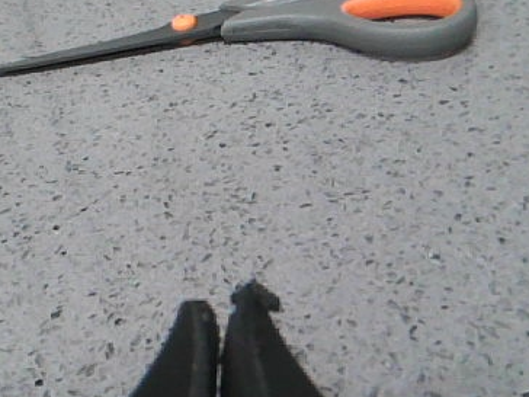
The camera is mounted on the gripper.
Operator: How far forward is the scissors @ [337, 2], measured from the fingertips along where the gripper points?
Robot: 0.182 metres
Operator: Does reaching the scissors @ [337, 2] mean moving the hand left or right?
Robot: right
